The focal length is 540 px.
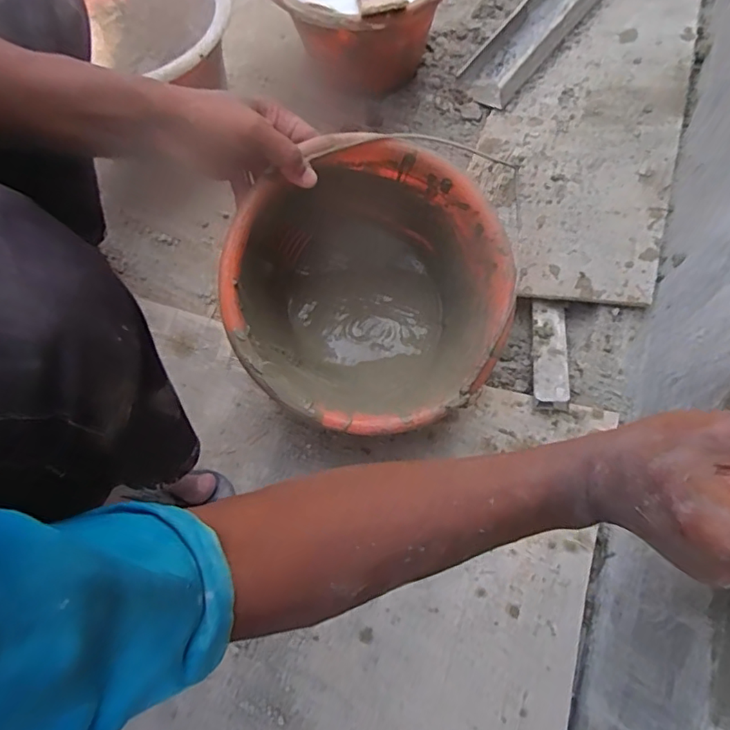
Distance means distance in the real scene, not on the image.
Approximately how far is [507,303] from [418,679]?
334 mm

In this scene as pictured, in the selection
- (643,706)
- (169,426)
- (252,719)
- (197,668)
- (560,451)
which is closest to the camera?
(197,668)

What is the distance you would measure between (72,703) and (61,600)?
4.5 cm

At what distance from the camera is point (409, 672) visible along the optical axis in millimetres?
464

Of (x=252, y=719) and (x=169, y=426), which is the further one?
(x=252, y=719)

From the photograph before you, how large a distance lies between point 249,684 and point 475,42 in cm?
87.6

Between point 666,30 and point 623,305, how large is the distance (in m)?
0.416

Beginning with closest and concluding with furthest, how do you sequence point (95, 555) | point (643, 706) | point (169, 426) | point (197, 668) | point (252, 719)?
point (95, 555) → point (197, 668) → point (643, 706) → point (169, 426) → point (252, 719)

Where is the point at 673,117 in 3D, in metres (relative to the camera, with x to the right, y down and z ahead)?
(0.367, -0.293, 0.631)

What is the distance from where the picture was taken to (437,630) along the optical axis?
0.475 meters

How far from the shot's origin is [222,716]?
476 mm

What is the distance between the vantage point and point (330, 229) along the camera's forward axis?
0.604m

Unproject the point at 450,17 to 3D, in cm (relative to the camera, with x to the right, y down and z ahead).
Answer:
(13.1, -52.8, 82.2)

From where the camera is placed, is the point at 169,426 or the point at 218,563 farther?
the point at 169,426

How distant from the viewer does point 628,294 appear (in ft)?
1.836

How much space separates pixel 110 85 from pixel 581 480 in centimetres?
41.1

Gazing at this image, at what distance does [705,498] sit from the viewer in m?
0.235

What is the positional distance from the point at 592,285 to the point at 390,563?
1.353 feet

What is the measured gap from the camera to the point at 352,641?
48.3cm

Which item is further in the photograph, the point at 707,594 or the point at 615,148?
the point at 615,148

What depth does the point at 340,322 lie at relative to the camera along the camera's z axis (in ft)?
1.868

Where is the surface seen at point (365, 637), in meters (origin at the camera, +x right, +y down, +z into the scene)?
(0.001, 0.247, 0.483)

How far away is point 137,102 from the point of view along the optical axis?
0.399 metres
